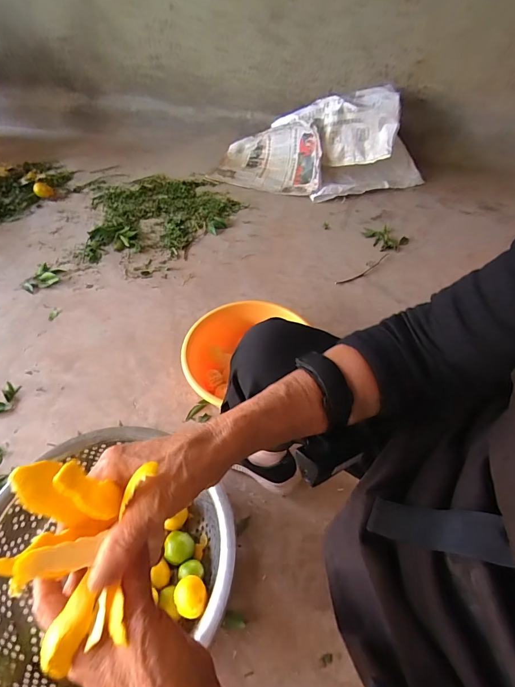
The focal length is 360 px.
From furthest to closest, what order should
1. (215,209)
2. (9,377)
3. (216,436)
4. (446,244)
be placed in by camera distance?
(215,209) → (446,244) → (9,377) → (216,436)

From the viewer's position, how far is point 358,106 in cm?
141.4

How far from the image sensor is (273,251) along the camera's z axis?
1274 mm

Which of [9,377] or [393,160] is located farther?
[393,160]

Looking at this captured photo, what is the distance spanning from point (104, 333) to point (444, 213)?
1.306 meters

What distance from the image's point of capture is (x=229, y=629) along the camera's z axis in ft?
1.985

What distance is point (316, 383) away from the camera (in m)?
0.308

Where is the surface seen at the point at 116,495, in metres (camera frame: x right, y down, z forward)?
(-0.095, 0.102, 0.243)

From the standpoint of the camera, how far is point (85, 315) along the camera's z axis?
3.510 ft

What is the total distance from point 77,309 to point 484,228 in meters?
1.419

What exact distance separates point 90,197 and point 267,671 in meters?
1.598

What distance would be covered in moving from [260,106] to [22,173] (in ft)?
3.546

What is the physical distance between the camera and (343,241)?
4.321 ft

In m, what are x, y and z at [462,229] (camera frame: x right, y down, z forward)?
(0.749, -0.414, 1.344)

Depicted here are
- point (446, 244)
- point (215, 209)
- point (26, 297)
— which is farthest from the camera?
point (215, 209)

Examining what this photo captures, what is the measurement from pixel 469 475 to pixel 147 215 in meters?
1.378

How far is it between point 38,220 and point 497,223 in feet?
5.608

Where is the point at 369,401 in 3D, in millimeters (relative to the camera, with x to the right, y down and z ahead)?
(99, 51, 320)

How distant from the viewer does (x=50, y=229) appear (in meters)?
1.342

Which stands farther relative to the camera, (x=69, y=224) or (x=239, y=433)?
(x=69, y=224)

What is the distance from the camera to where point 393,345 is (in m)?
0.328

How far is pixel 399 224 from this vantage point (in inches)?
54.65
